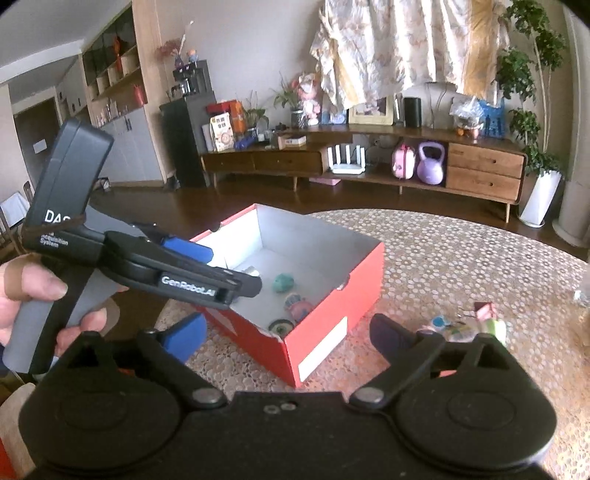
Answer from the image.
How much further from the lens than the spot at x=322, y=68 is the spot at x=145, y=115?

approx. 81 centimetres

How much further from the lens than the spot at x=82, y=377 is the spot at x=107, y=109?

approx. 303 centimetres

How much further from the lens than the spot at x=350, y=59 is the spot at x=273, y=88?

approx. 49 centimetres

Camera distance of the spot at x=481, y=206?

approx. 156 centimetres

Give the 3D distance separating the spot at x=107, y=109 and the spot at x=273, y=88.

approx. 296 centimetres

